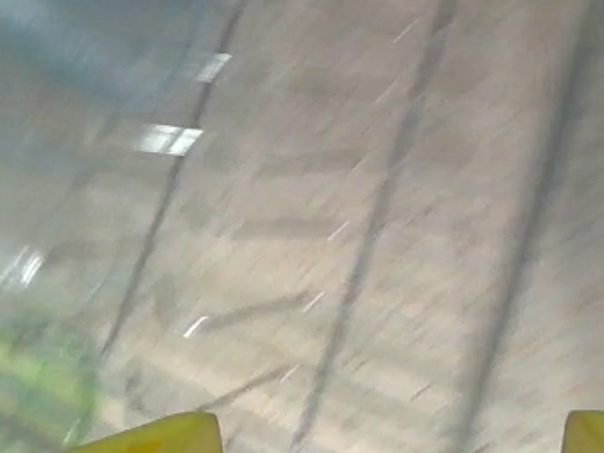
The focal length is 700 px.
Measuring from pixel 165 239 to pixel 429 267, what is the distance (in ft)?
0.472

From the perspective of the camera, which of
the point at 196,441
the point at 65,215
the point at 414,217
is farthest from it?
the point at 65,215

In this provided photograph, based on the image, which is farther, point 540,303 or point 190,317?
point 190,317

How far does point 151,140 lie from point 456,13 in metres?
0.177

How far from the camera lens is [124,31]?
32.2cm

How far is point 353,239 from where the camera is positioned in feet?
1.033

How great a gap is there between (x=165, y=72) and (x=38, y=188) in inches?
4.30

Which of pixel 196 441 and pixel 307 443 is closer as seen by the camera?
pixel 196 441

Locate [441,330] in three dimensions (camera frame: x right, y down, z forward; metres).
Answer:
(0.058, 0.042, 0.286)

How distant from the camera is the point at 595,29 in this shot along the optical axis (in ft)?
0.916

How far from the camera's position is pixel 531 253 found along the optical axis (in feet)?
0.899

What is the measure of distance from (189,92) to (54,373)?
16.4 centimetres

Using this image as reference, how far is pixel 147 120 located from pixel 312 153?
0.109 metres

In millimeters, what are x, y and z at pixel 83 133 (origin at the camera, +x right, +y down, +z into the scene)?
(-124, -54, 416)

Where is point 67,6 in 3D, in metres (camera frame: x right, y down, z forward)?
(-0.098, -0.093, 0.300)

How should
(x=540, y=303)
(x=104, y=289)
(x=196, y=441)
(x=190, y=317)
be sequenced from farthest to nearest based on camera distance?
(x=104, y=289) > (x=190, y=317) > (x=540, y=303) > (x=196, y=441)

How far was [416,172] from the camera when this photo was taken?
30.7 centimetres

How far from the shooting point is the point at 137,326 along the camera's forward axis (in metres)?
0.365

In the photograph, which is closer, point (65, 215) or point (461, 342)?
point (461, 342)

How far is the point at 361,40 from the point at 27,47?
149 millimetres

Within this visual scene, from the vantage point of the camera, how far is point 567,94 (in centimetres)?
28.0

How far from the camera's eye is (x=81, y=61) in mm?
324

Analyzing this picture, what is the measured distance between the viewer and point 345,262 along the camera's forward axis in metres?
0.315
